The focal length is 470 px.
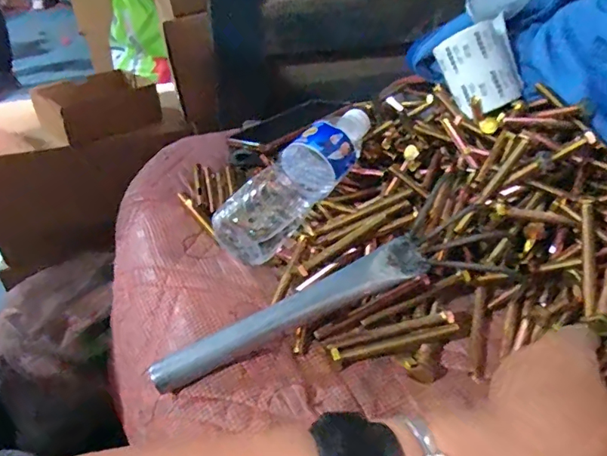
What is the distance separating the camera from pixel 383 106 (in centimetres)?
61.2

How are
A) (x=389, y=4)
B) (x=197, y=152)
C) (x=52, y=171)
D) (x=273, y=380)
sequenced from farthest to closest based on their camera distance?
(x=52, y=171) → (x=389, y=4) → (x=197, y=152) → (x=273, y=380)

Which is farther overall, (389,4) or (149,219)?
(389,4)

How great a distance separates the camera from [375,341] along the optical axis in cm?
36.7

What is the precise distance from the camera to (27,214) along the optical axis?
2.681 ft

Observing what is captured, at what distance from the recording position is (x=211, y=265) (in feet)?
1.43

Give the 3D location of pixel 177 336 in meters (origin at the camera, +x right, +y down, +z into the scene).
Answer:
(-0.101, 0.086, 0.378)

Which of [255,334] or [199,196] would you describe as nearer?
[255,334]

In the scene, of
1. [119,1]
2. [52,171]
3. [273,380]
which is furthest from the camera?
[119,1]

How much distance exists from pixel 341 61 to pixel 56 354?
2.052 ft

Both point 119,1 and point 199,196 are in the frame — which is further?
point 119,1

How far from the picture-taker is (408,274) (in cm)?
36.0

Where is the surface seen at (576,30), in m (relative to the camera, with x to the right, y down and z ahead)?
(0.252, -0.182, 0.438)

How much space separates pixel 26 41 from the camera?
2.36 metres

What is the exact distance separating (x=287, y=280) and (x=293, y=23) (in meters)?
0.48

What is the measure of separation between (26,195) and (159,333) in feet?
1.85

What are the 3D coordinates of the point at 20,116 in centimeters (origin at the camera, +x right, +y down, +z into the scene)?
(-54.6, -21.4, 91.3)

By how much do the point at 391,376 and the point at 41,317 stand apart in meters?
0.64

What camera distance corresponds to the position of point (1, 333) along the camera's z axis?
73.9 centimetres

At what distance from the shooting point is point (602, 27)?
1.360 ft

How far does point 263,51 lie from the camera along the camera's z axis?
73.7 centimetres

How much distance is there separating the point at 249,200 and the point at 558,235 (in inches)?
11.02

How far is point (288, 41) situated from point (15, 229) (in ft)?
1.83
